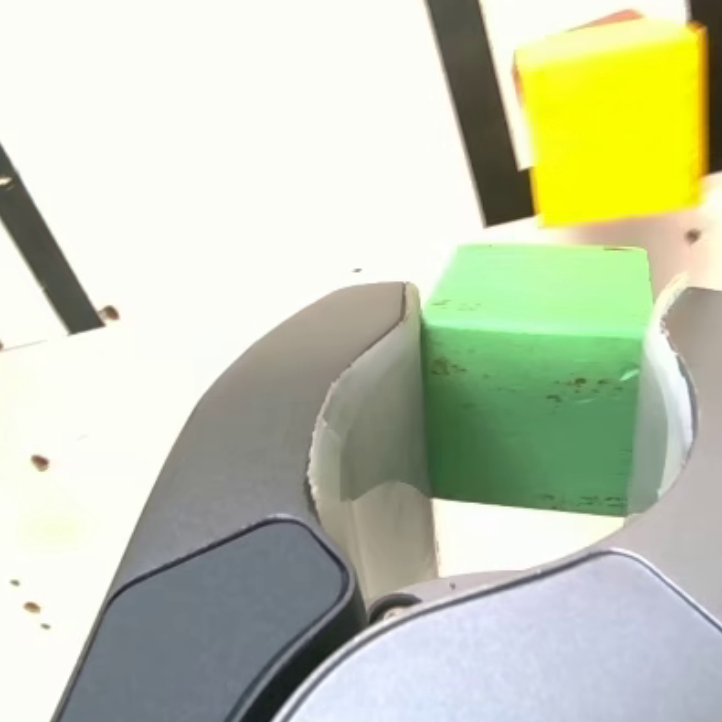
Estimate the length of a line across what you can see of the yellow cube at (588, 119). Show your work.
Real size ≈ 4.2 cm
Endpoints: (524, 128), (706, 105)
Apparent size = √((706 − 524)² + (128 − 105)²) = 183 px
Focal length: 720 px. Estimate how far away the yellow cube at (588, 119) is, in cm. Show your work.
Distance from the camera = focal length × real size ÷ apparent size = 720 × 4.2 ÷ 183 = 16.5 cm
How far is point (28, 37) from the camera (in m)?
0.25
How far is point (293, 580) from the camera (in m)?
0.07
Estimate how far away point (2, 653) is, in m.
0.44
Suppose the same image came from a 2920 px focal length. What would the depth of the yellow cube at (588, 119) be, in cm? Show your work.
Distance from the camera = focal length × real size ÷ apparent size = 2920 × 4.2 ÷ 183 = 67.0 cm
